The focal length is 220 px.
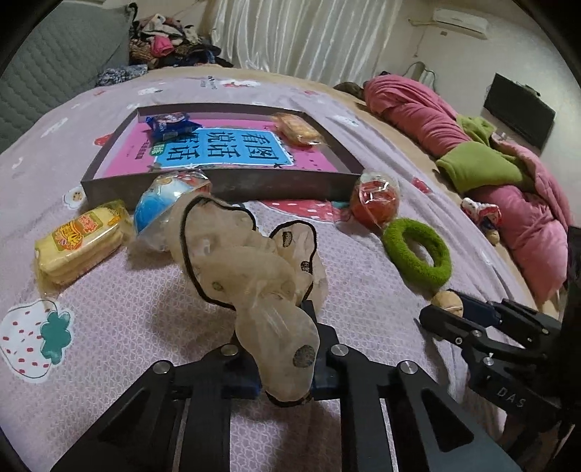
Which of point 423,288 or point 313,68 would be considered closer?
point 423,288

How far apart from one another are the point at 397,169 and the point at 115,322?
1.410 feet

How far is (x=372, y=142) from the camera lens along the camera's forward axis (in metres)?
0.420

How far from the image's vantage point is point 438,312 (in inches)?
5.04

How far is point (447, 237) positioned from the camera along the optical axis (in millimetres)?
242

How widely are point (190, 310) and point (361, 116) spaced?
32.08 inches

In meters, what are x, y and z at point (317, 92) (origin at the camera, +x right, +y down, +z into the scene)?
(0.120, -0.623, 0.732)

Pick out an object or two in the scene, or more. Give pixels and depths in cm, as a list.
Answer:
- shallow dark box (222, 183): 18.7 cm
- sheer beige scrunchie (251, 269): 7.9 cm

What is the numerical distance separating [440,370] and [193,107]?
45.7cm

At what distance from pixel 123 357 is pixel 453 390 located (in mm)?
215

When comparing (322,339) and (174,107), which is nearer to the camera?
(322,339)

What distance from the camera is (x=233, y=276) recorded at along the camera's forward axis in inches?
3.07

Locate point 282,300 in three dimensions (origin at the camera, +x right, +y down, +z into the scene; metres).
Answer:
(-0.002, 0.018, 0.076)

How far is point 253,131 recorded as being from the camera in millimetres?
315

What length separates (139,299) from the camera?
113 mm

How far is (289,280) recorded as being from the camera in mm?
86

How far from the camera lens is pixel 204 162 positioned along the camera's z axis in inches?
8.94

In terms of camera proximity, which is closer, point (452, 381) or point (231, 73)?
point (452, 381)
